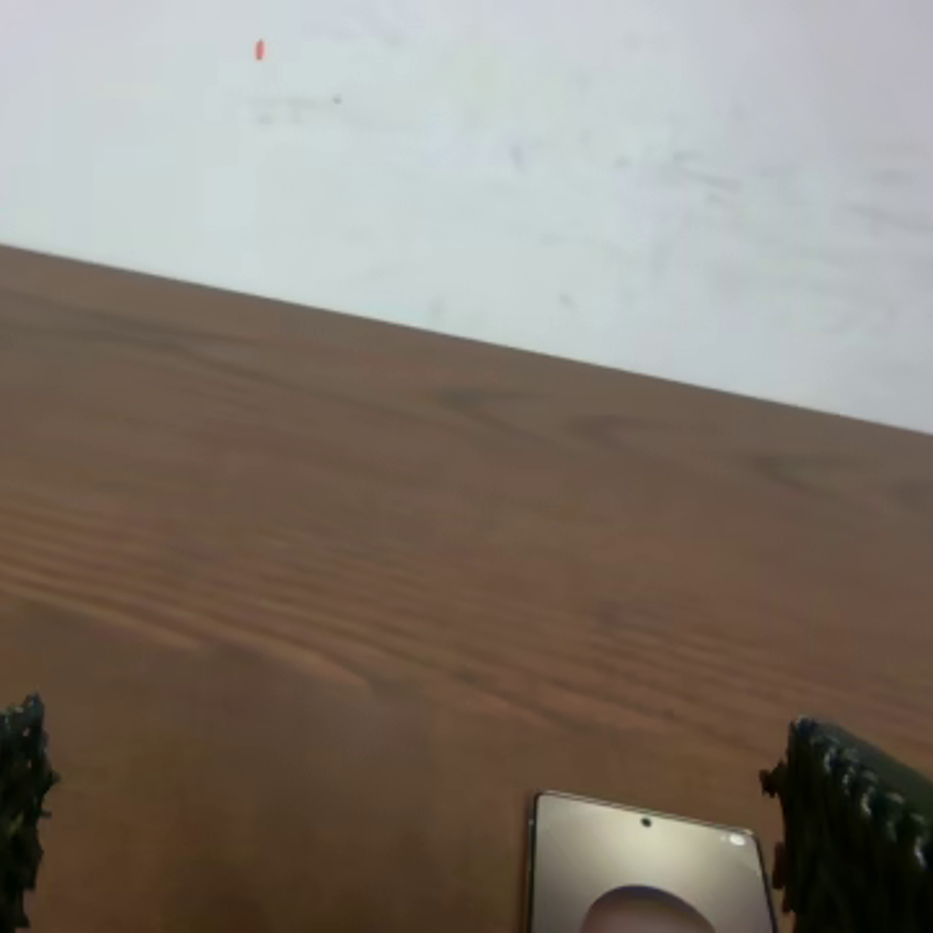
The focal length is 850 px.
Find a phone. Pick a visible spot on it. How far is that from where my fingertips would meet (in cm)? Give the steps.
Where the fingertips would meet: pixel (423, 765), depth ≈ 9.5 cm
Phone: pixel (636, 869), depth ≈ 26.4 cm
Forward = object depth - fingertip depth = 26.4 - 9.5 = 16.9 cm
Right of the fingertips ≈ 6.5 cm
Down from the fingertips ≈ 9.3 cm
Total distance = √(forward² + right² + down²) = √(16.9² + 6.5² + 9.3²) = 20.4 cm
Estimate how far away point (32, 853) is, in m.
0.09
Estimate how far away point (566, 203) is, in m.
0.56
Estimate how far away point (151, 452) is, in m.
0.43
